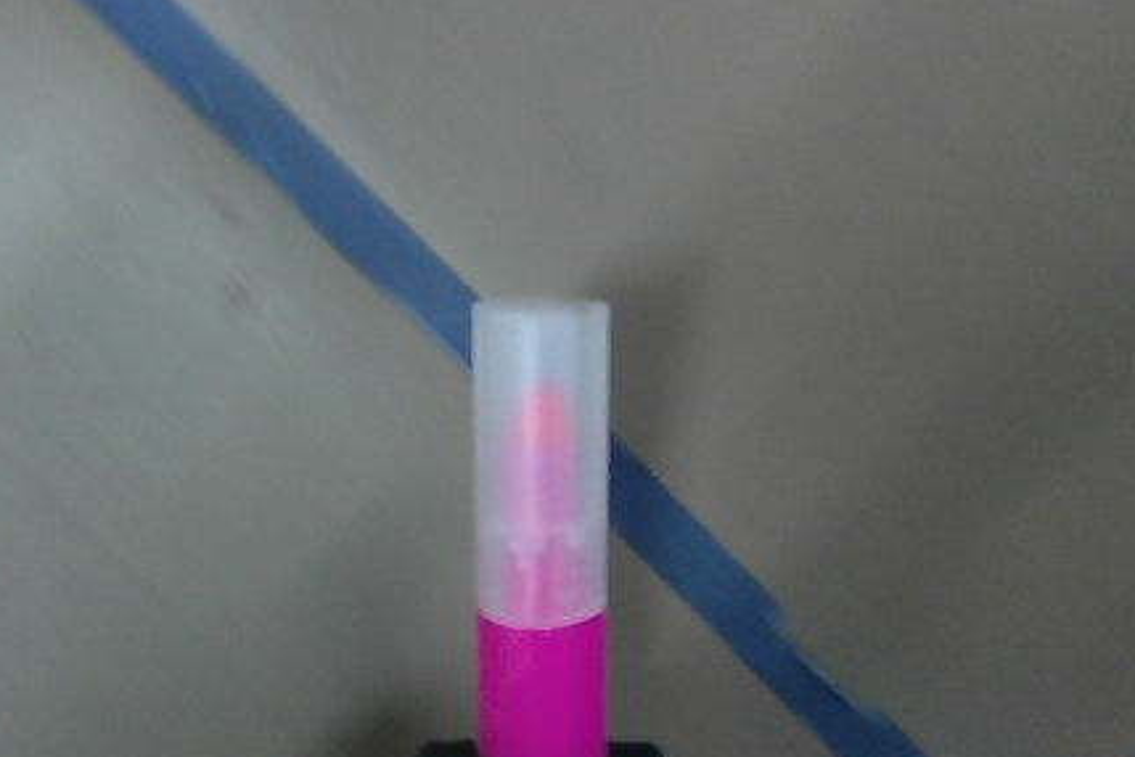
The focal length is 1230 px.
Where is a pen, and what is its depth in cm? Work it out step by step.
Location: (538, 348)
Opposite edges: (480, 653), (604, 653)
Size in the image = 604 - 480 = 124 px
Actual size ~ 1.4 cm
Distance from the camera = focal length * actual size / size in the image = 1230 * 1.4 / 124 = 13.9 cm
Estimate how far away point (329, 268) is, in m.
0.183
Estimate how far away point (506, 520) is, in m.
0.141
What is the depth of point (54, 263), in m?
0.184
